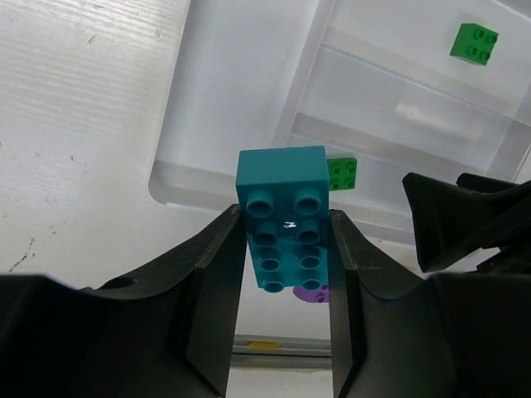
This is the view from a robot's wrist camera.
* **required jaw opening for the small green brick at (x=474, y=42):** 37 mm
